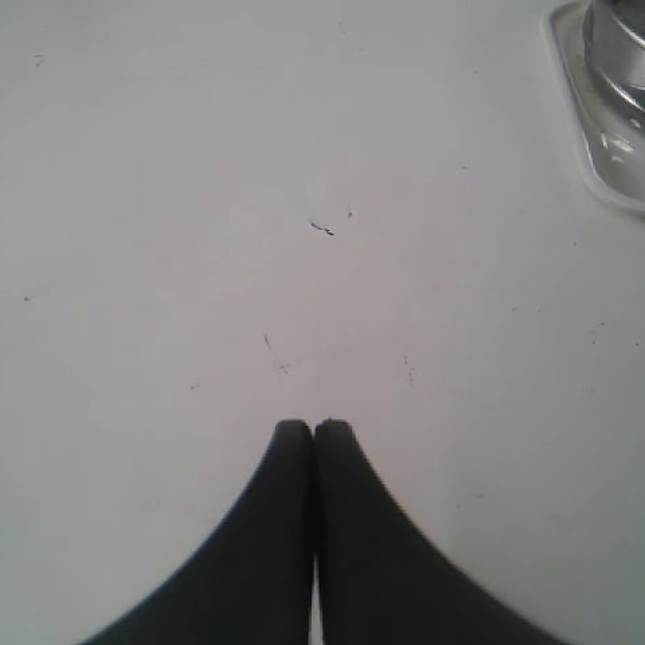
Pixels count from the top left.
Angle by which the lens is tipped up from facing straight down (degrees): 39
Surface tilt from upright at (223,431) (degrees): 90
